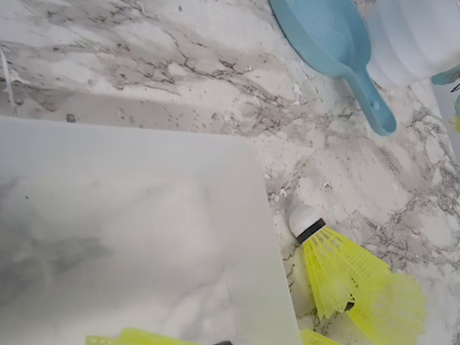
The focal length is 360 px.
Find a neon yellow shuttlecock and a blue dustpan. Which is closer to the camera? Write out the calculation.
Neon yellow shuttlecock: pixel (343, 266), depth ≈ 26.9 cm
Blue dustpan: pixel (315, 11), depth ≈ 39.0 cm
Compare the depths: 26.9 < 39.0
Closer to the camera: neon yellow shuttlecock
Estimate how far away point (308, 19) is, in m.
0.377
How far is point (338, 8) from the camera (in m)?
0.415
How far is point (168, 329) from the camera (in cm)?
20.7
